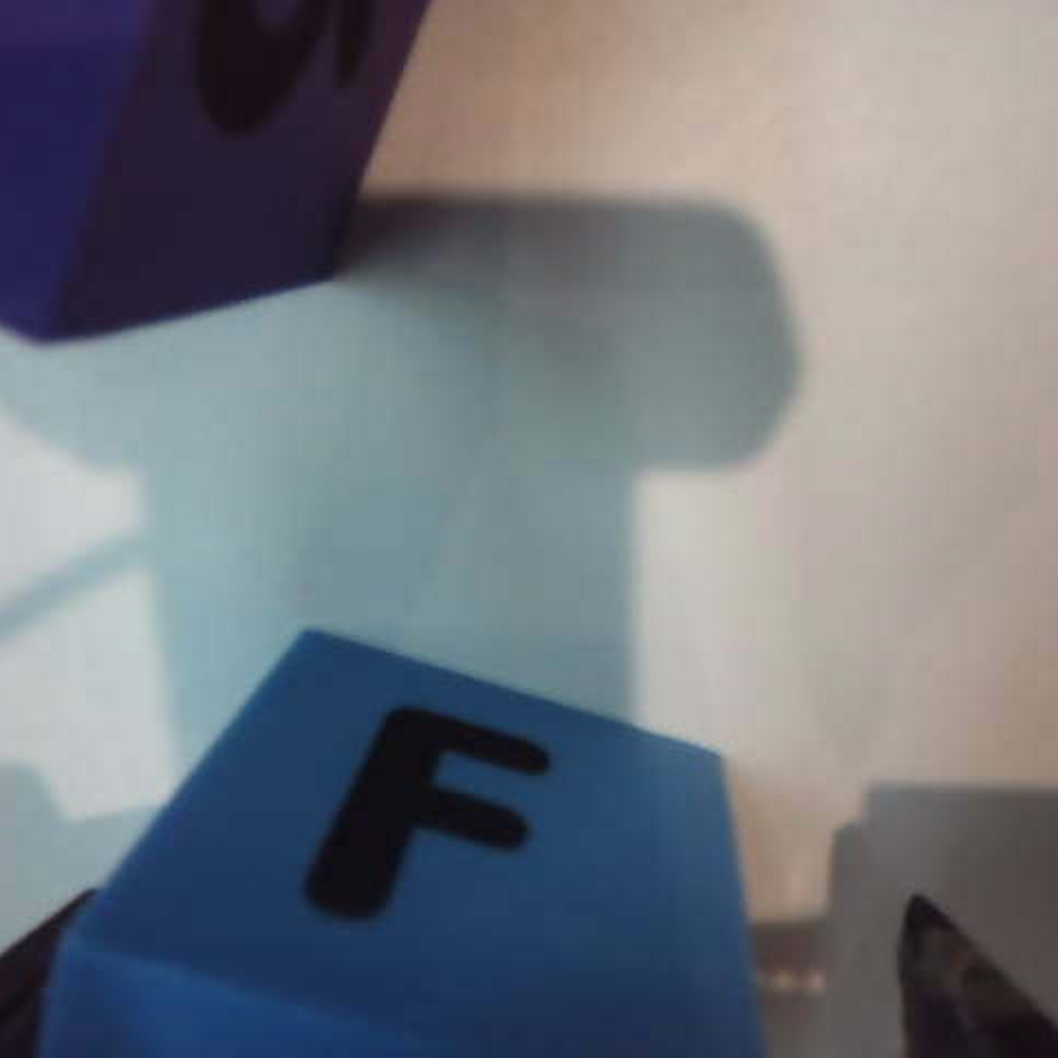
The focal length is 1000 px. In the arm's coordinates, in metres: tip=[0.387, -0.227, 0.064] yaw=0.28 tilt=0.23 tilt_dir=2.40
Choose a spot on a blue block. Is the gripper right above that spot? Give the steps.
Blue block: at (424, 882)
Spot straight below the gripper: (550, 778)
Gap right in the picture ≈ -0.005 m
Gap up in the picture ≈ 0.013 m (measured parallel to the ground, though from here the point appears below the landing spot)
Picture right, in the arm's axes = (cos(yaw), sin(yaw)) = (cos(0.28), sin(0.28)) = (0.961, 0.276)
Picture up, in the arm's axes = (-sin(yaw), cos(yaw)) = (-0.276, 0.961)
Move = gap right · picture right + gap up · picture up = -0.005 · (0.961, 0.276) + 0.013 · (-0.276, 0.961) = (-0.008, 0.011) m
Target = tip + move = (0.387, -0.227) + (-0.008, 0.011) = (0.379, -0.216) m
Length of the move = √((-0.008)² + 0.011²) = 0.014 m
Lined up (within 0.02 m)? 0.014 < 0.02, so yes
